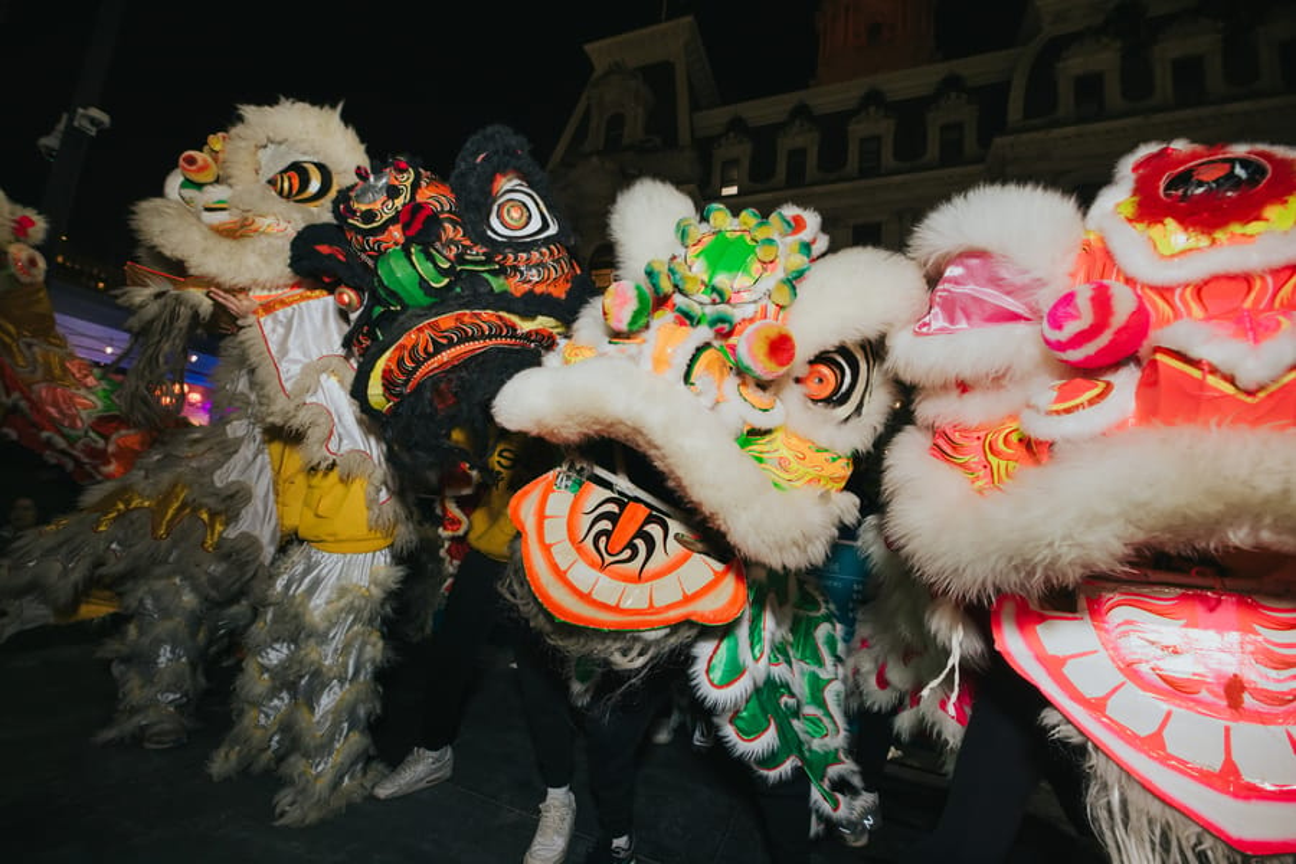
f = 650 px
0.07 m wide hole, the white sneaker at (416, 772) pass or not No
Looking at this photo, what's the depth of the white sneaker at (416, 772)? 1.75 m
